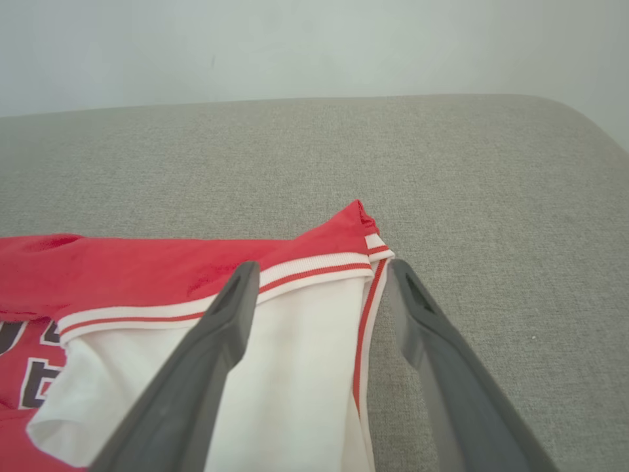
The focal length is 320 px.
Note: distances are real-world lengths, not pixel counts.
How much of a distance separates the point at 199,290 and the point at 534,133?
33.6cm

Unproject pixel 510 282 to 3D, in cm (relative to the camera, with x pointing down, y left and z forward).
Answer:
(2.9, -12.1, 19.1)

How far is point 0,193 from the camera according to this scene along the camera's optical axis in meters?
0.287

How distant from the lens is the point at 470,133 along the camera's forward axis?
0.311 meters

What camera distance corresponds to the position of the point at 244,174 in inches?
10.91

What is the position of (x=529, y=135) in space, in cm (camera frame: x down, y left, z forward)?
(-9.9, -21.0, 30.8)

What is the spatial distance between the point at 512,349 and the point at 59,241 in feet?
0.922

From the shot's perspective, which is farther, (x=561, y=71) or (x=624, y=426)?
(x=561, y=71)

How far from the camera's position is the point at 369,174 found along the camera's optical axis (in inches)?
10.47

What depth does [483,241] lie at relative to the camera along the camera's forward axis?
0.213 m

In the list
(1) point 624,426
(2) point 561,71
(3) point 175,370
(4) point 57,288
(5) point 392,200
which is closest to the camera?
(3) point 175,370

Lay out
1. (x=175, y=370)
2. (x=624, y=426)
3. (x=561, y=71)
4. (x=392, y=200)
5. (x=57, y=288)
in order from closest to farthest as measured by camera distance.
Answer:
1. (x=175, y=370)
2. (x=624, y=426)
3. (x=57, y=288)
4. (x=392, y=200)
5. (x=561, y=71)

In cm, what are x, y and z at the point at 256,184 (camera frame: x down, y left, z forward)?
(-4.1, 4.6, 26.5)

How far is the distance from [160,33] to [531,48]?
0.550 metres

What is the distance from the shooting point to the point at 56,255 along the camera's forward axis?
0.202 metres

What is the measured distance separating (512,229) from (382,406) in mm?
154

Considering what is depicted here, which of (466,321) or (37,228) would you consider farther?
(37,228)

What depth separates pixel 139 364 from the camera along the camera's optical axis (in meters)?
0.163

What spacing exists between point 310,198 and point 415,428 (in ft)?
0.547

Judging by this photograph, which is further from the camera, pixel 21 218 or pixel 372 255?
pixel 21 218

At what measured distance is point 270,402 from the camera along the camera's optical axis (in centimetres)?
14.1

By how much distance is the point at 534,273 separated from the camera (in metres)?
0.194

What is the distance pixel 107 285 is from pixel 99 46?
50.4cm
